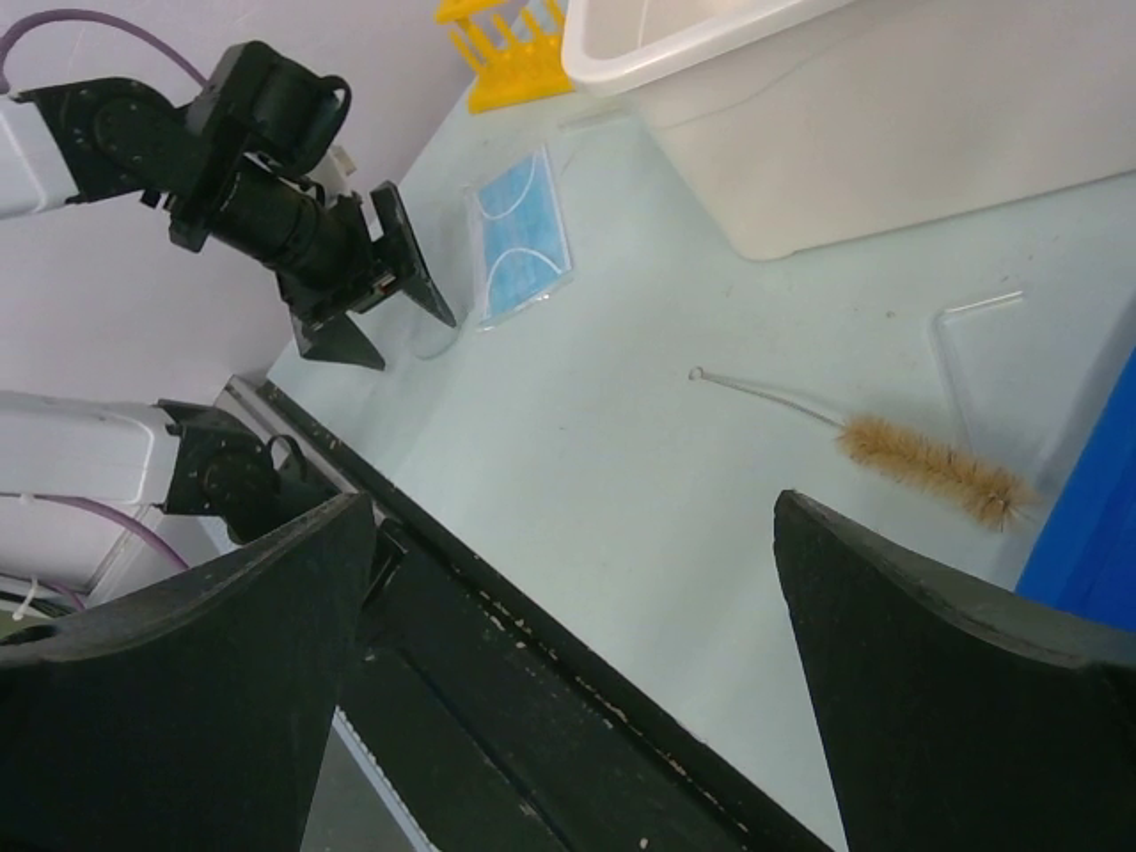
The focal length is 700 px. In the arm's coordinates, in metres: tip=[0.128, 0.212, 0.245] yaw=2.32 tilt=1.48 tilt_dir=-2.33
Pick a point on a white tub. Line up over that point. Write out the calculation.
White tub: pixel (822, 123)
Spot straight below the gripper: (856, 696)
Error right in the image ≈ 0.064 m (measured in the arm's xy plane; from this camera angle, the point appears left of the landing spot)
Error up in the image ≈ 0.239 m
Image right, in the arm's axes = (cos(yaw), sin(yaw)) = (cos(2.32), sin(2.32)) = (-0.681, 0.732)
Image up, in the arm's axes = (-sin(yaw), cos(yaw)) = (-0.732, -0.681)
Move = error right * image right + error up * image up = 0.064 * (-0.681, 0.732) + 0.239 * (-0.732, -0.681) = (-0.219, -0.116) m
New position = tip + move = (0.128, 0.212) + (-0.219, -0.116) = (-0.091, 0.096) m
Length of the move = sqrt((-0.219)^2 + (-0.116)^2) = 0.248 m
Lined up before moving (within 0.02 m)? 0.248 >= 0.02, so no
